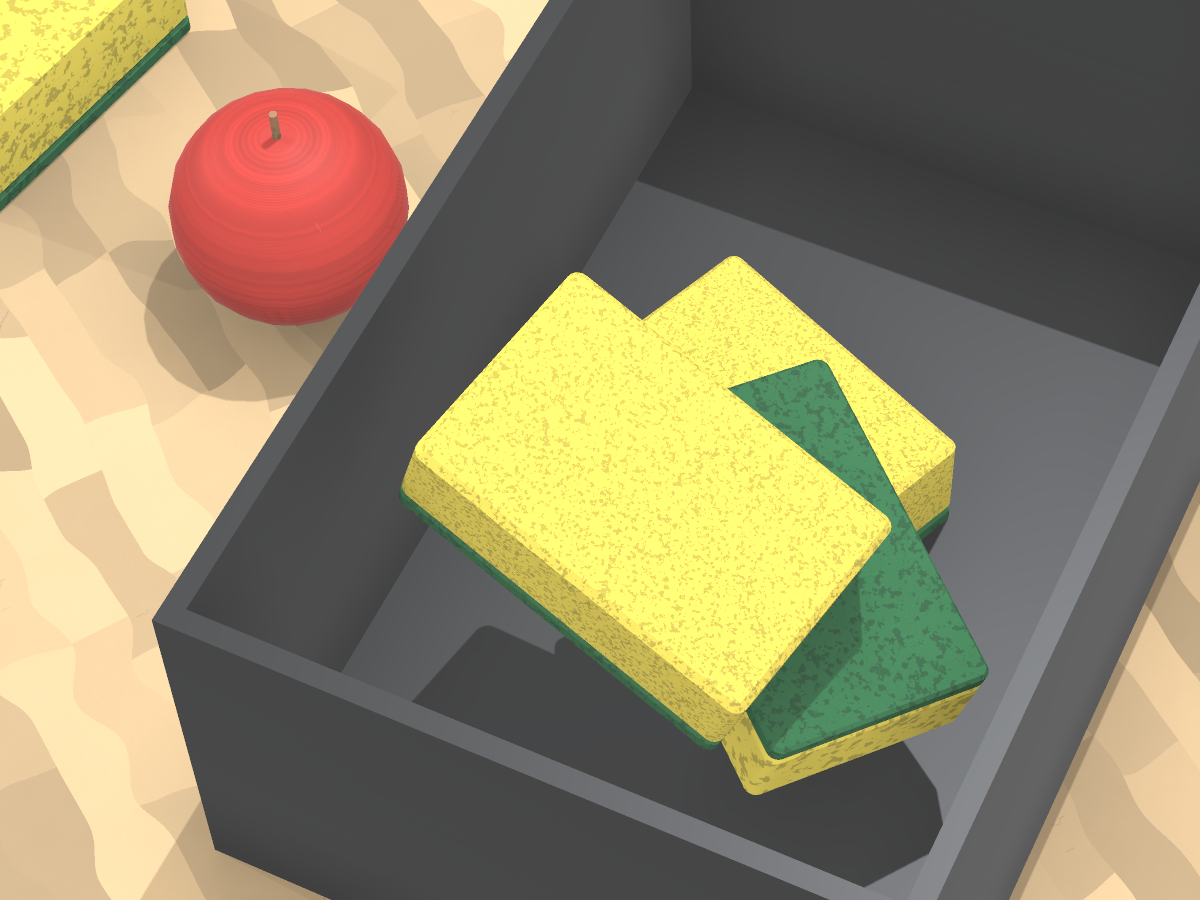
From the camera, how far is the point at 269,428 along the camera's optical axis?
38.89 inches

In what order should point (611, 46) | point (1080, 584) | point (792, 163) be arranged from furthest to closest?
point (792, 163) → point (611, 46) → point (1080, 584)

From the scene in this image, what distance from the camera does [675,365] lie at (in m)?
0.85

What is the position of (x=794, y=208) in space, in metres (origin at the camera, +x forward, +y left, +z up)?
(1.024, -0.059, 0.073)

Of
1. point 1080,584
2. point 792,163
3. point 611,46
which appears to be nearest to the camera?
point 1080,584

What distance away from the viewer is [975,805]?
2.546 ft

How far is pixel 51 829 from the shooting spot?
0.92 meters

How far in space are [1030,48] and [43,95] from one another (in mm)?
299

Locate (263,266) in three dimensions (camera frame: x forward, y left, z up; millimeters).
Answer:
(964, 96, 53)

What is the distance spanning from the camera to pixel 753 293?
0.96 meters

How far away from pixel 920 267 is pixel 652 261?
8.0cm

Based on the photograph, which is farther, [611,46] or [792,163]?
[792,163]

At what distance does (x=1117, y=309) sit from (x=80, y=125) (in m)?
0.33

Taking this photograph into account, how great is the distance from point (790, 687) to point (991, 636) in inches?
4.02

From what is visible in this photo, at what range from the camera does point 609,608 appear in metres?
0.82

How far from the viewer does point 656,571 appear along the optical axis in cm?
82.6

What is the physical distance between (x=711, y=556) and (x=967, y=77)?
0.22 metres

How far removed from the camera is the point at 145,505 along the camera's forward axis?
0.97 m

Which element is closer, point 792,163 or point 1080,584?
point 1080,584

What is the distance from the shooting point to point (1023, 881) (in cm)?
89.8

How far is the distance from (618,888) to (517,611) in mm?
150

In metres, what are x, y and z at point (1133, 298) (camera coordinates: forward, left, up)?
(1.000, -0.159, 0.045)

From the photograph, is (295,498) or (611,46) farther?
(611,46)
